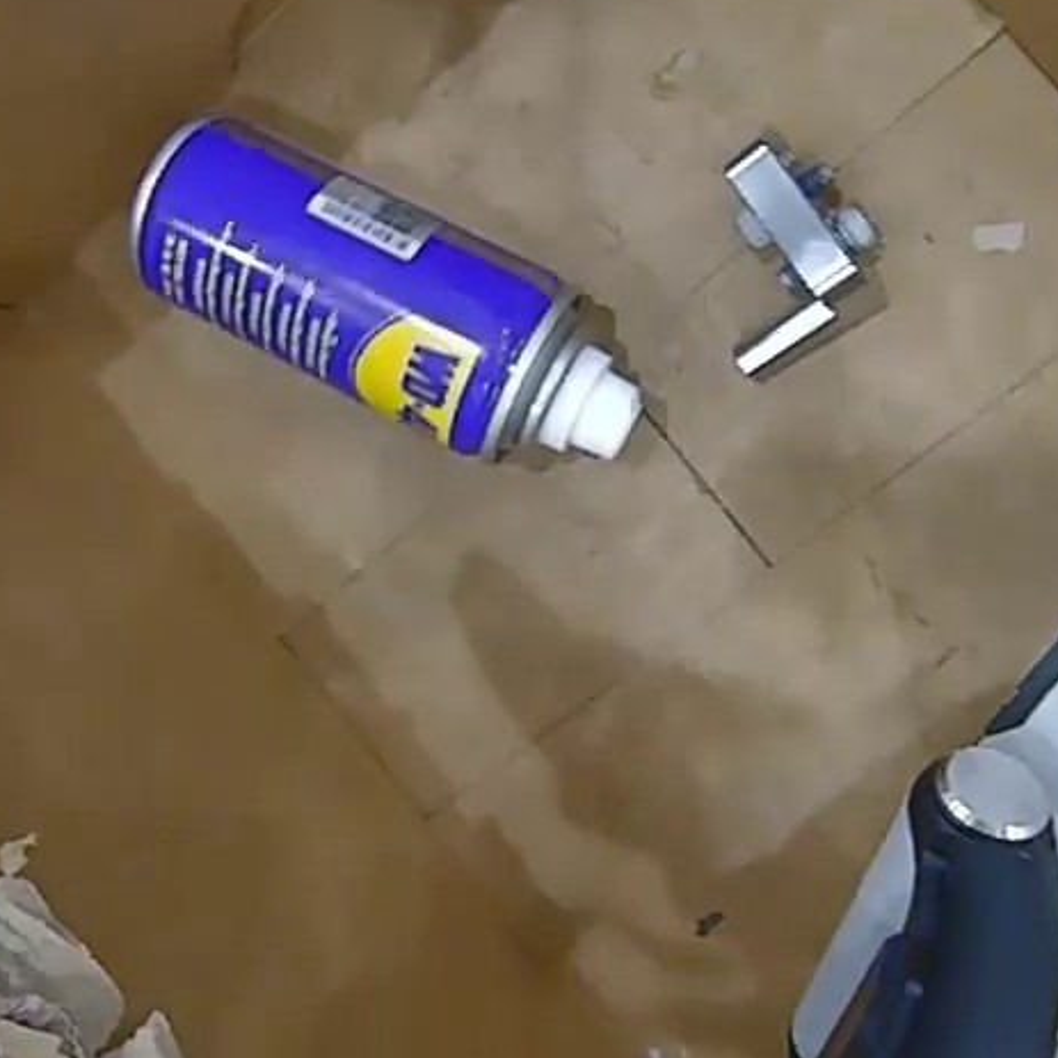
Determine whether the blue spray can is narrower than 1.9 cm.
no
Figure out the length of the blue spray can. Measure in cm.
12.5 cm
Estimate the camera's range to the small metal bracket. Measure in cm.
23.0 cm
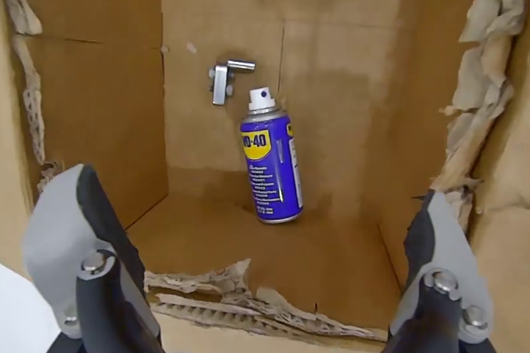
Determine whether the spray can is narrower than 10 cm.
yes
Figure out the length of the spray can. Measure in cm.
11.4 cm
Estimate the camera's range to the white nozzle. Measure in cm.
26.1 cm
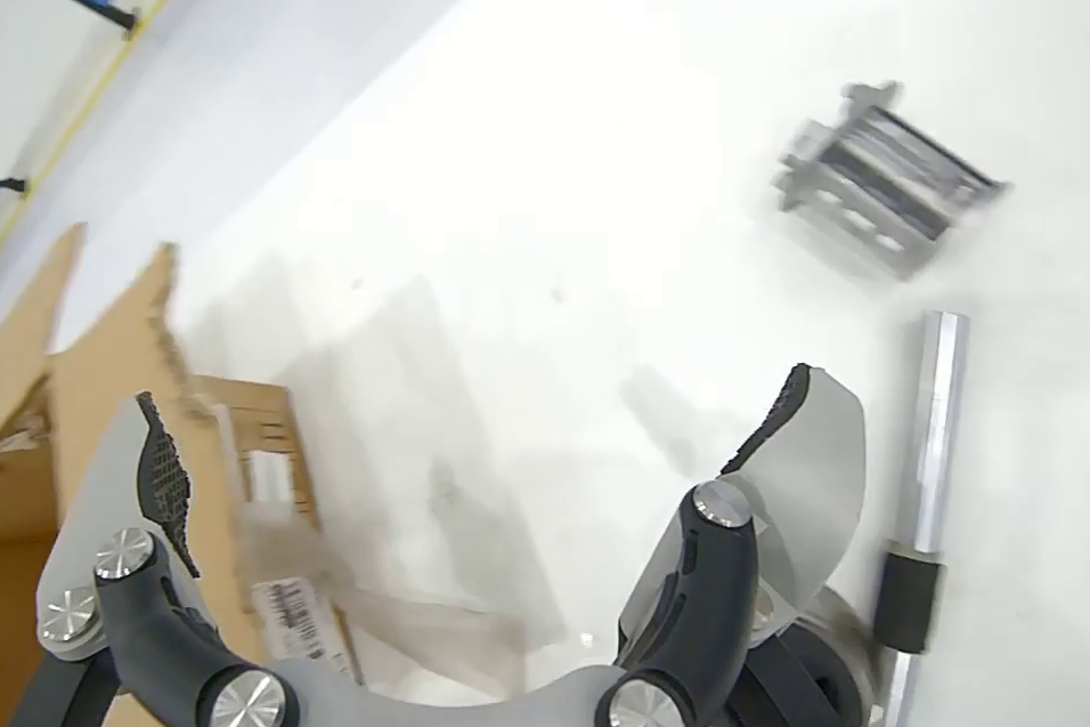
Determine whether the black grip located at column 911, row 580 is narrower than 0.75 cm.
no
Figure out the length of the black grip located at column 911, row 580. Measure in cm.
3.3 cm
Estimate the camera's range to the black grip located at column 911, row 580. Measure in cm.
18.3 cm
